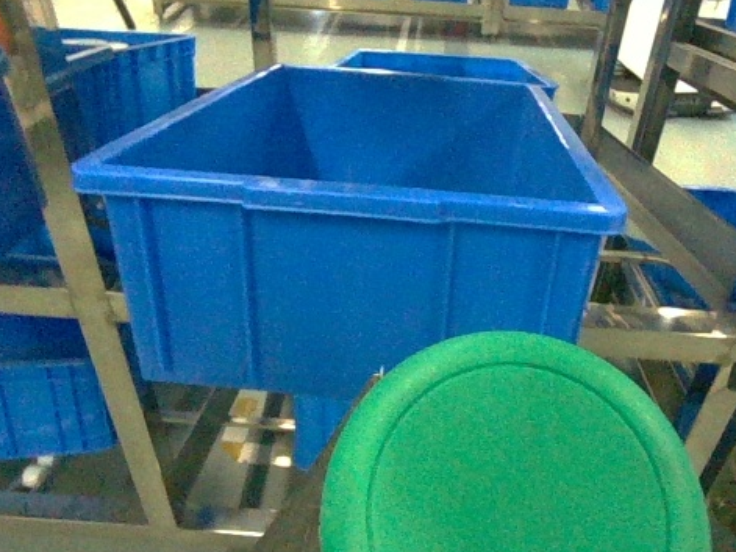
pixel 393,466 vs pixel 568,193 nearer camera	pixel 393,466
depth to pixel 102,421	37 inches
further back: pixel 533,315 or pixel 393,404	pixel 533,315
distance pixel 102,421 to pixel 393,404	39 inches
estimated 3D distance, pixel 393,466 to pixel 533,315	15 inches
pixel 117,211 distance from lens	16 inches
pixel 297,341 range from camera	18 inches
